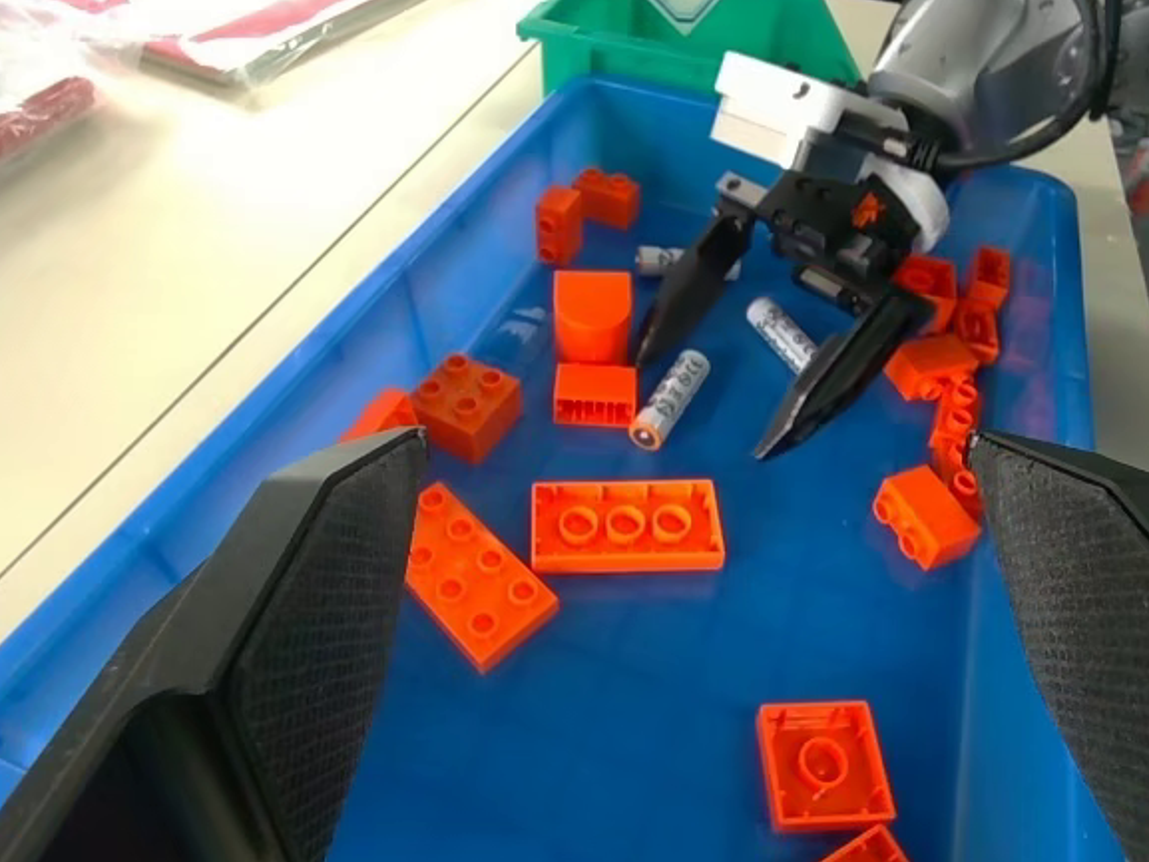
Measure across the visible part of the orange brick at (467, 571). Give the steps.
Physical size ~ 2.8 cm
Endpoints: (426, 608), (499, 543)
Apparent size = sqrt((499 - 426)**2 + (608 - 543)**2) = 98 px
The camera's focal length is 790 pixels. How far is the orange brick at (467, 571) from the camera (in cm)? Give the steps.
Distance = focal length * physical size / apparent size = 790 * 2.8 / 98 = 22.6 cm
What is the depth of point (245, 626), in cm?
6.0
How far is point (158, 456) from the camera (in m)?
0.277
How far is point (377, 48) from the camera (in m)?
0.524
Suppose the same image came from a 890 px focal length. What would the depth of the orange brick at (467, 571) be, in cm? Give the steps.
Distance = focal length * physical size / apparent size = 890 * 2.8 / 98 = 25.4 cm
